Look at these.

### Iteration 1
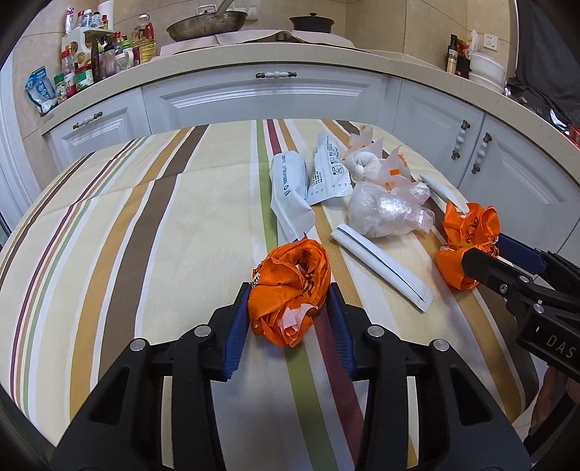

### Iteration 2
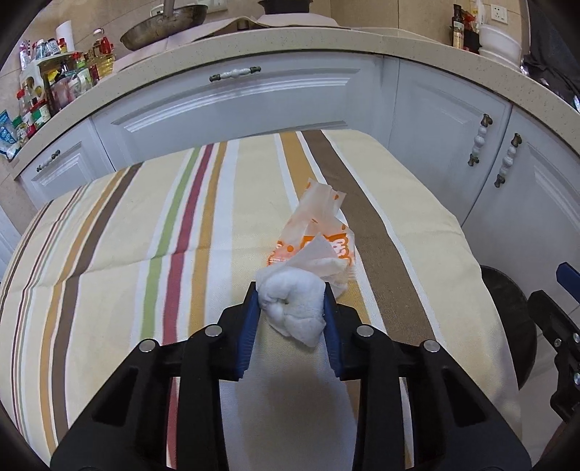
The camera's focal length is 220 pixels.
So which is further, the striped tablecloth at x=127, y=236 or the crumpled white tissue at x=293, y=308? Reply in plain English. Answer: The striped tablecloth.
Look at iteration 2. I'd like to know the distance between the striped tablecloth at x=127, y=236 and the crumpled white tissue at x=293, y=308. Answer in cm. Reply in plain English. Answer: Approximately 18.7cm.
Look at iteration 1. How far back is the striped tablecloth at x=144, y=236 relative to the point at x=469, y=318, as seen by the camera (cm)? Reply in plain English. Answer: 5.2cm farther.
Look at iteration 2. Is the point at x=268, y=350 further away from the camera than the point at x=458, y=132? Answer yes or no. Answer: no
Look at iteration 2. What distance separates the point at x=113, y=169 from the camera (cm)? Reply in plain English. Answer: About 45.4cm from the camera.
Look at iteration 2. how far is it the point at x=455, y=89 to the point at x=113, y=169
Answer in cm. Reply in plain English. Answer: Around 85.9cm.
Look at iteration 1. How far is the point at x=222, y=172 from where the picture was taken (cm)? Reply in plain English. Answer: 24.0cm or so.
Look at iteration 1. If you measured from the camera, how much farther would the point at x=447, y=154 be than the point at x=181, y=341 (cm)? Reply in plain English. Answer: Around 42.6cm deeper.
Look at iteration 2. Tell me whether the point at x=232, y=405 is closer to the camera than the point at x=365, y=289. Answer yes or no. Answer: yes
